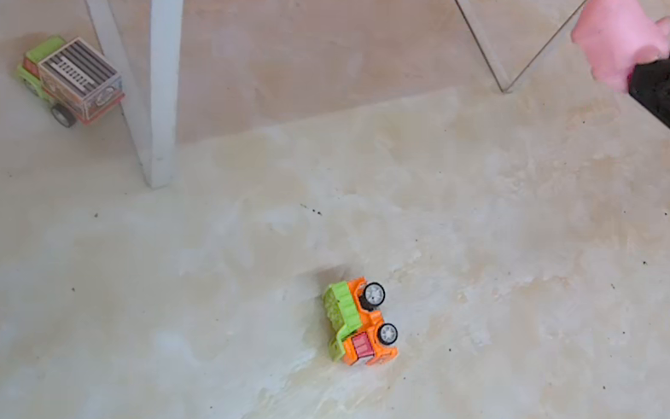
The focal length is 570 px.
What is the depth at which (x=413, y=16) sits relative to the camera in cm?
46.8

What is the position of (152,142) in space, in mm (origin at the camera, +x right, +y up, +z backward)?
(-87, 33, -308)

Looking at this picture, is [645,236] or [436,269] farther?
[645,236]

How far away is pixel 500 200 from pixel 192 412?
243 mm

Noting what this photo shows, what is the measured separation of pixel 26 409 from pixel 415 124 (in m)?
0.275

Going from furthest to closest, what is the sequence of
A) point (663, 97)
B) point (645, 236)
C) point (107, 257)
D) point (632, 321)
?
point (645, 236)
point (632, 321)
point (107, 257)
point (663, 97)

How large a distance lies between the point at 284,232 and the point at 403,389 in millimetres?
114

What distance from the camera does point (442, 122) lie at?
0.433 meters

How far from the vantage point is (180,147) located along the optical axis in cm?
36.8

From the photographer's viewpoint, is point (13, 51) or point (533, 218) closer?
point (13, 51)

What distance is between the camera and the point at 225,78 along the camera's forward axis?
1.297 feet

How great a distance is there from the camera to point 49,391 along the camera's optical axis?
0.303 m

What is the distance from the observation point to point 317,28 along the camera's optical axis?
1.422 feet

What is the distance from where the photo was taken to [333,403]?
33.3cm

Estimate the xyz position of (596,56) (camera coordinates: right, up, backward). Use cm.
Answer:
(11.6, 6.4, -23.4)

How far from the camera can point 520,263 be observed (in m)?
0.404

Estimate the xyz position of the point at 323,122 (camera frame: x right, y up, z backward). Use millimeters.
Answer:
(-4, 57, -403)

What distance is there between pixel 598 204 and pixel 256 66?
0.949 ft

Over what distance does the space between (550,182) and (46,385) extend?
35.0 centimetres

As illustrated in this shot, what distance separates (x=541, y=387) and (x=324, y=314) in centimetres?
15.3

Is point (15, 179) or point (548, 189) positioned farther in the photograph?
point (548, 189)

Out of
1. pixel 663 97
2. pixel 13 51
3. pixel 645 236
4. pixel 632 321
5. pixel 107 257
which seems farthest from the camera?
pixel 645 236

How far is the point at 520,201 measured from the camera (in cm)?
42.6
